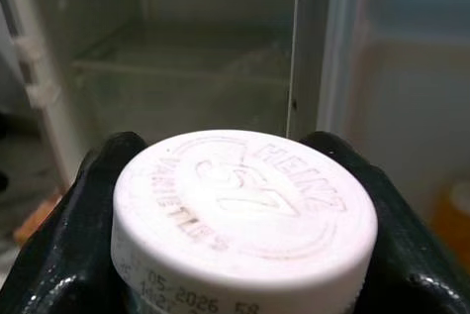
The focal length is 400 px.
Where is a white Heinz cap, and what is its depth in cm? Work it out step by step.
Location: (242, 211)
Endpoints: (111, 249), (373, 249)
Span in the image = 373 − 111 = 262 px
Real span ≈ 3.8 cm
Depth = focal length × real span ÷ span in the image = 400 × 3.8 ÷ 262 = 5.8 cm
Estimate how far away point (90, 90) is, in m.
0.71
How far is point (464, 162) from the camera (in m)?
0.35
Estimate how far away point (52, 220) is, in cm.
6.3
